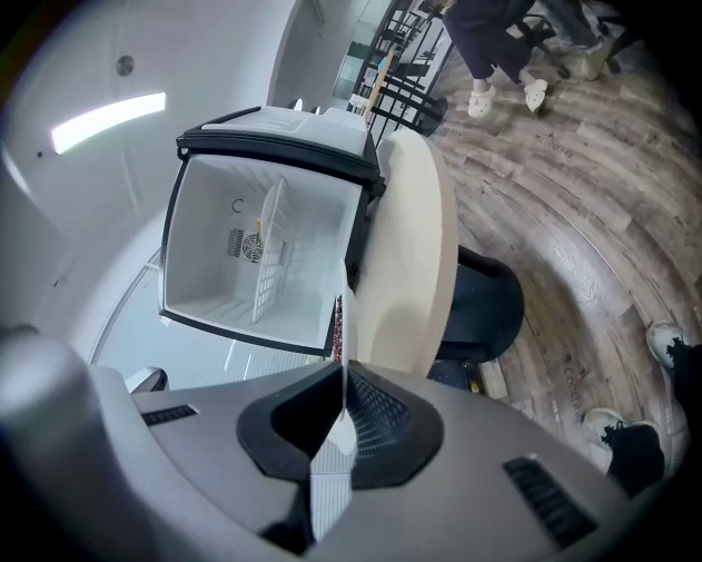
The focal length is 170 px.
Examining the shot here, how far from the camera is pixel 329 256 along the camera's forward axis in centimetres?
55.1

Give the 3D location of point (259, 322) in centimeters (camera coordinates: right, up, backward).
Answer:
(-23.0, -10.4, -38.7)

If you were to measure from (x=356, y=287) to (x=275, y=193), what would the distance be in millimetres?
286

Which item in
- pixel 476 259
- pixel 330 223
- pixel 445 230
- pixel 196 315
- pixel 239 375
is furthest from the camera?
pixel 239 375

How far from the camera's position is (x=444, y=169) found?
0.168m

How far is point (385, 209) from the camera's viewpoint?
0.311m

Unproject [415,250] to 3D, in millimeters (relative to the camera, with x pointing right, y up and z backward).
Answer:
(74, 34, -183)

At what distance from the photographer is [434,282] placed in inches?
5.60

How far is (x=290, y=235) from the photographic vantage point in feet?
1.701

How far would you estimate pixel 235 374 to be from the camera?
82.5 centimetres

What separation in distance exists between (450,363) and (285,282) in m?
0.776

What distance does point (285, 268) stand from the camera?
53.2 centimetres

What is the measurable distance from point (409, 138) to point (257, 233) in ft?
1.614

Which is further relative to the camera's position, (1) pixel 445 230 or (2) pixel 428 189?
(2) pixel 428 189

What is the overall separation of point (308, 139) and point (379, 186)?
0.175 metres

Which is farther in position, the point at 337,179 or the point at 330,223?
the point at 330,223

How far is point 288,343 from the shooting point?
35.6cm

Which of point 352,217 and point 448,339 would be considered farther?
point 448,339

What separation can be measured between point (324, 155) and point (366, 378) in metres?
0.357

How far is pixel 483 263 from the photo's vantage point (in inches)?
25.65

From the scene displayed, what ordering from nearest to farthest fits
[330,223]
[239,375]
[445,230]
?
1. [445,230]
2. [330,223]
3. [239,375]

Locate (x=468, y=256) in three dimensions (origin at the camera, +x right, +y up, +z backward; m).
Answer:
(0.503, 0.104, -0.630)

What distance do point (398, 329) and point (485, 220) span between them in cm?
101.1
